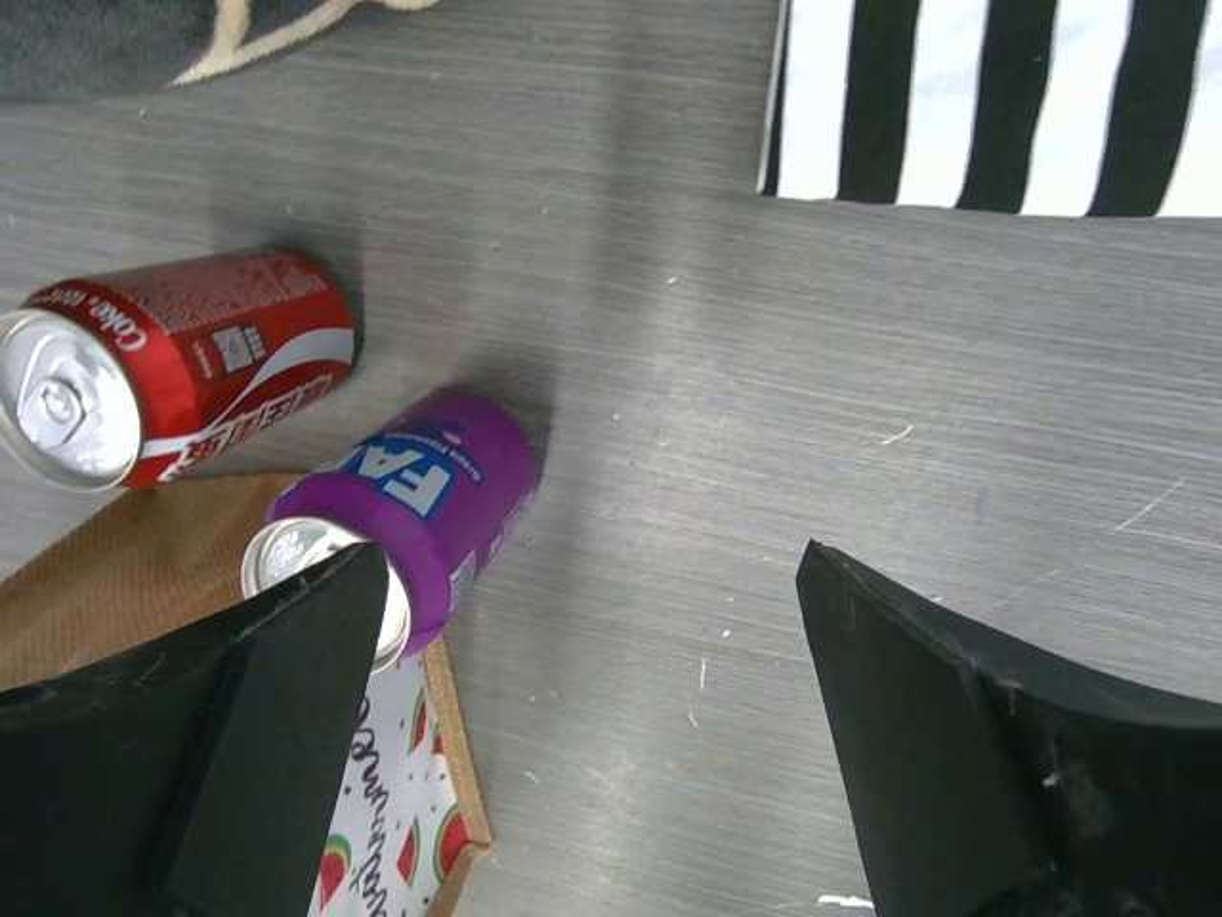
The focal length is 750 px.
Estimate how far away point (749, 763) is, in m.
0.352
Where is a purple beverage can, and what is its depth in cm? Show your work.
Location: (434, 488)
Endpoints: (324, 466), (477, 574)
Apparent size = √((477 - 324)² + (574 - 466)²) = 187 px
Physical size ≈ 5.8 cm
Distance from the camera = focal length · physical size / apparent size = 750 · 5.8 / 187 = 23.3 cm
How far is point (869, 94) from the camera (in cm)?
22.8
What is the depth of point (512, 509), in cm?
28.0
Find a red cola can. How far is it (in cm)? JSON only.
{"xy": [142, 371], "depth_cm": 20.7}
